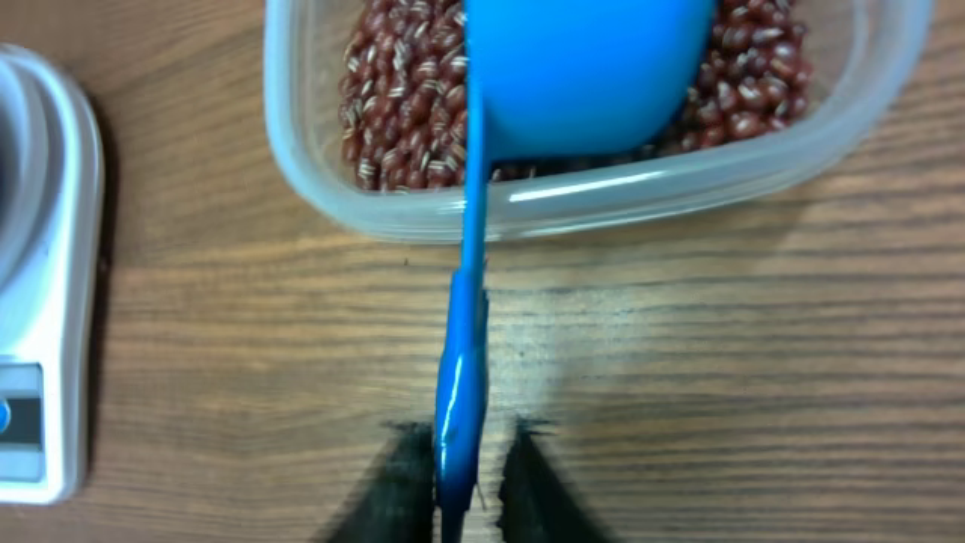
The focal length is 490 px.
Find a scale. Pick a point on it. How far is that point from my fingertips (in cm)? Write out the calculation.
Where the fingertips would meet: at (477, 448), depth ≈ 9.5 cm
Scale: at (52, 163), depth ≈ 22.2 cm
Forward = object depth - fingertip depth = 22.2 - 9.5 = 12.7 cm
Right of the fingertips ≈ -19.6 cm
Down from the fingertips ≈ -8.3 cm
Total distance = sqrt(forward^2 + right^2 + down^2) = sqrt(12.7^2 + (-19.6)^2 + (-8.3)^2) = 24.8 cm
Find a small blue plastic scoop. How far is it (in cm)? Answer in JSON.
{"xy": [584, 65], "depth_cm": 9.9}
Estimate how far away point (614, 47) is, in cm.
9.7
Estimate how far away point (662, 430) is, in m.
0.17
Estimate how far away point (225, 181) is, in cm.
23.0
